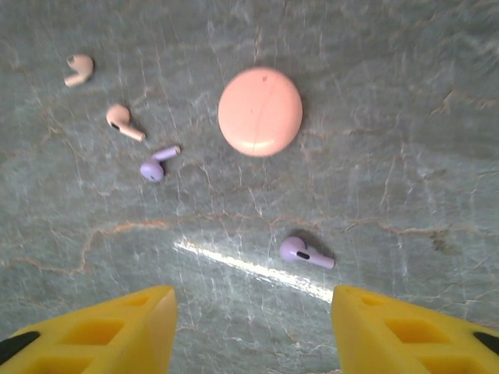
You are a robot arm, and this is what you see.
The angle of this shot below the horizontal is 67 degrees.
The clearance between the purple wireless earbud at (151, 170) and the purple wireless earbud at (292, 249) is 92 mm.
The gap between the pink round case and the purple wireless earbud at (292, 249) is 50 mm.
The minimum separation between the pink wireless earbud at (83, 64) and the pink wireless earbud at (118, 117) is 35 mm.
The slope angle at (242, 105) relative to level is 6 degrees.
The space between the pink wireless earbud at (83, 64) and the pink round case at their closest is 119 mm.
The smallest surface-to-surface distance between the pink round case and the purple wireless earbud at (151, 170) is 44 mm.
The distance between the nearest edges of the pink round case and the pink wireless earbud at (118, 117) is 68 mm.
